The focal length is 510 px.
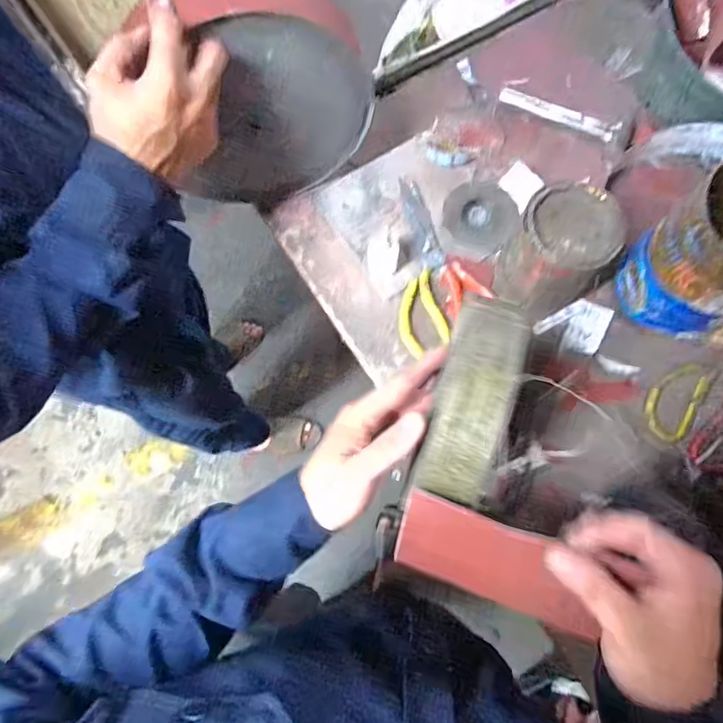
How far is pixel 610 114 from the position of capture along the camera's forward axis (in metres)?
0.645

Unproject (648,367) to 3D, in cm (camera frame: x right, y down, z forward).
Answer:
(31.8, 0.7, 56.3)

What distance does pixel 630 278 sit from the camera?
547 mm

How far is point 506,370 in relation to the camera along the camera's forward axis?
1.005ft

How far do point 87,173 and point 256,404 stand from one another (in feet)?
3.869

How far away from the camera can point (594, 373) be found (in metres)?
0.561

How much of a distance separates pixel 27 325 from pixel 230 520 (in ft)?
0.743

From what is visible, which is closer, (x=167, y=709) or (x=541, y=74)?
(x=167, y=709)

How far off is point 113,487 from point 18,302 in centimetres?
123.7

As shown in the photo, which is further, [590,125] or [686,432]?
[590,125]

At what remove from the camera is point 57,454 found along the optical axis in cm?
150.6

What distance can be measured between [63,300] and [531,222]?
42.1 cm

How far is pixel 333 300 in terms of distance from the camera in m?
0.595

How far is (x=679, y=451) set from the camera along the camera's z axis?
1.746 feet

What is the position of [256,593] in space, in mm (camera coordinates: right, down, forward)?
(-71, 157, 343)

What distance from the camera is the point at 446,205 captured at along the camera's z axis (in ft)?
2.034

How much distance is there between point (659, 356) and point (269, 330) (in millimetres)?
1193

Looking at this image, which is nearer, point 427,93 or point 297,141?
point 297,141

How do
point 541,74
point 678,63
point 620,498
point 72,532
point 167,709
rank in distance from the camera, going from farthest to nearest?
point 72,532, point 541,74, point 678,63, point 620,498, point 167,709

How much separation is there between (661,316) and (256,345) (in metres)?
1.226

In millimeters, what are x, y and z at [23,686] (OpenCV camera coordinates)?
(-209, 201, 314)

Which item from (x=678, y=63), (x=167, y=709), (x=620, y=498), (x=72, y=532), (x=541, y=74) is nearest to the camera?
(x=167, y=709)

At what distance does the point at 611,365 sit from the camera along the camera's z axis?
0.571m
